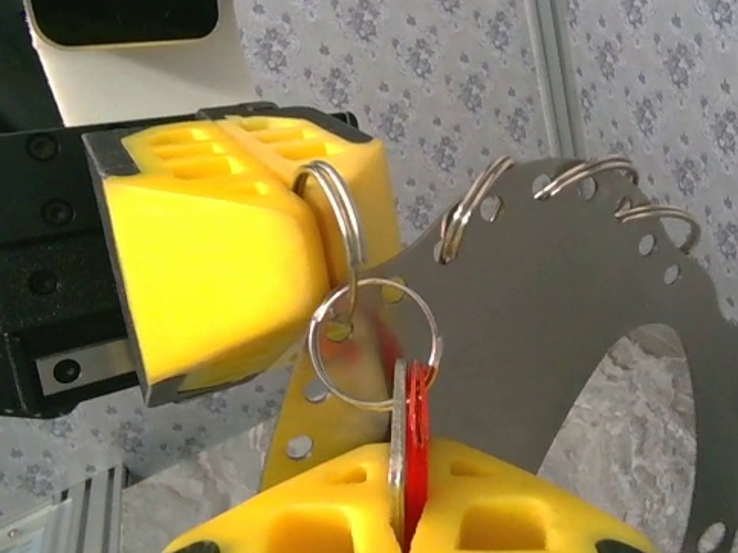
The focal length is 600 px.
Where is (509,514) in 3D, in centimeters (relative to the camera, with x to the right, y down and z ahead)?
(1.7, 2.9, 7.2)

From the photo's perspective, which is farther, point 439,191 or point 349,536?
point 439,191

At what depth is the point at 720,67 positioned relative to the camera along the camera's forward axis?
56.7cm

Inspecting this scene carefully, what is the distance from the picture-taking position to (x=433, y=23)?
729 mm

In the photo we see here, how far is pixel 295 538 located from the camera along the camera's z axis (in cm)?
7.4

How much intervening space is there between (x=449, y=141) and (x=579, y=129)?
19.3 cm

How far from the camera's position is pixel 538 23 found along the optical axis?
2.492 feet

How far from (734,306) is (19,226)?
0.754 m

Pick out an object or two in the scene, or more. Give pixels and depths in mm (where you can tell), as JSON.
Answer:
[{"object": "grey metal plate", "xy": [627, 342]}, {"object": "red key", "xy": [411, 437], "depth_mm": 76}, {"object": "keyring", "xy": [338, 226]}]

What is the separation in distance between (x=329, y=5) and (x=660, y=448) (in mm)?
594

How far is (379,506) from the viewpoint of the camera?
73 mm

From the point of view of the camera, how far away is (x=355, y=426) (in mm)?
103

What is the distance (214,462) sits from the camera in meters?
0.750

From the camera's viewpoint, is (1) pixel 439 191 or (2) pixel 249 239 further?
(1) pixel 439 191

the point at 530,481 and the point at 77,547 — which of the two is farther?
the point at 77,547

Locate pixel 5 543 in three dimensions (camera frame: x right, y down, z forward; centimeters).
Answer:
(-43.1, 31.6, 73.9)

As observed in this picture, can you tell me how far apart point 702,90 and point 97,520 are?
2.733 ft

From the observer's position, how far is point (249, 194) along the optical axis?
93 mm
